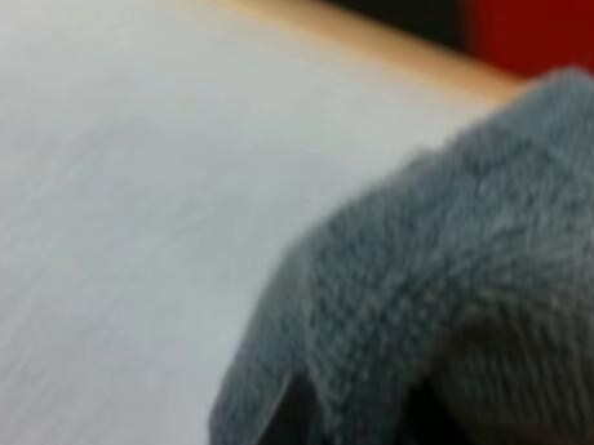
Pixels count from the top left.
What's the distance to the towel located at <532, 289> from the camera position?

Around 10.0 cm.

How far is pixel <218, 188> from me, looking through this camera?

Around 42.3 cm.

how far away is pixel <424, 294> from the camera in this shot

Around 10.1 cm.

